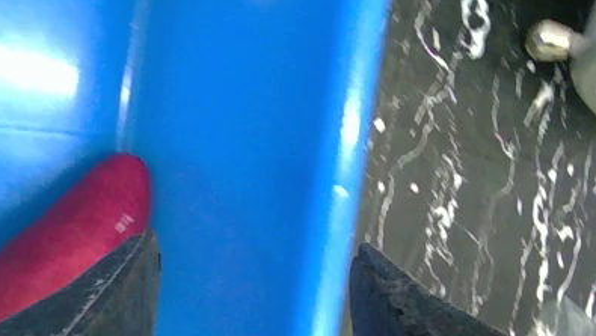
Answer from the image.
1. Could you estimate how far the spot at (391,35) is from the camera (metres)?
0.371 meters
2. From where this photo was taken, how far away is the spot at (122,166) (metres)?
0.265 meters
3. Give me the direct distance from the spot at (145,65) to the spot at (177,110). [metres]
0.031 meters
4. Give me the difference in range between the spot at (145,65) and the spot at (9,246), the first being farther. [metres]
0.040 meters
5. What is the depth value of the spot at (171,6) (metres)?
0.272 meters
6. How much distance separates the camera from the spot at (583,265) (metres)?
0.510 meters
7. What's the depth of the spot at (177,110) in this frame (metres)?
0.265 meters
